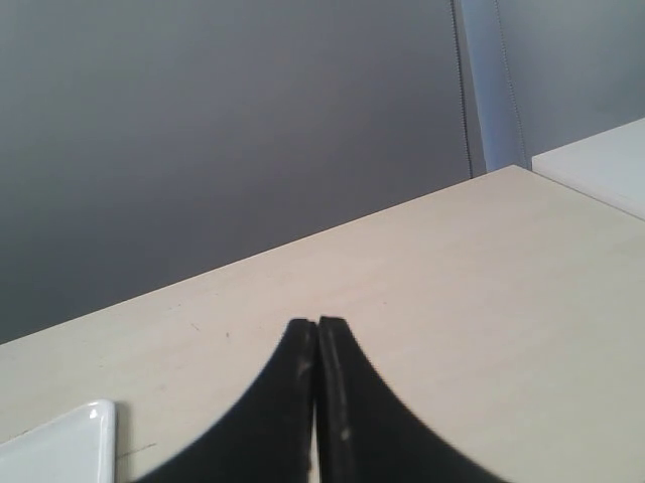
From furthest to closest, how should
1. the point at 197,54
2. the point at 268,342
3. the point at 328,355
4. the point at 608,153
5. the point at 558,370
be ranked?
the point at 197,54 → the point at 608,153 → the point at 268,342 → the point at 558,370 → the point at 328,355

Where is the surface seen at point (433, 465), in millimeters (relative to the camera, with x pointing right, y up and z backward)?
(14, -31, -63)

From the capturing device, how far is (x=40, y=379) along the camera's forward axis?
572 millimetres

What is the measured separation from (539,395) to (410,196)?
0.665 metres

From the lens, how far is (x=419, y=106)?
3.086ft

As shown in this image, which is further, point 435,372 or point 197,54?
point 197,54

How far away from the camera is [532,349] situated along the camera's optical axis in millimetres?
402

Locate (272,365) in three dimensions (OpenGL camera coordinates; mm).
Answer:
(-9, -27, -92)

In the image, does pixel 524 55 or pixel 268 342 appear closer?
pixel 268 342

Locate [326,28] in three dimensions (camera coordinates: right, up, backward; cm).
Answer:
(0.9, 32.8, -85.5)

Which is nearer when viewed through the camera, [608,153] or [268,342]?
[268,342]

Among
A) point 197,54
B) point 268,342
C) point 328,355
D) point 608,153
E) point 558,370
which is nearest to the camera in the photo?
point 328,355

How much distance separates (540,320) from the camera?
429mm

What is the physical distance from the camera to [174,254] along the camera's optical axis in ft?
3.053

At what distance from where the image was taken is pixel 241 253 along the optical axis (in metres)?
0.959

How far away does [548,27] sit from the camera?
0.849m

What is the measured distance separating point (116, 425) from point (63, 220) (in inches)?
20.54

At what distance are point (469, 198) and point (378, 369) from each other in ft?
1.087

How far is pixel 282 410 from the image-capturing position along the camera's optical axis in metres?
0.077

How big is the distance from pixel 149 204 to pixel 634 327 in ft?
2.464

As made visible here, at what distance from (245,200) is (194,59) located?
0.852 feet

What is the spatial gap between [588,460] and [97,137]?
80.5cm

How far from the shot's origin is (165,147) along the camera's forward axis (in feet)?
2.832
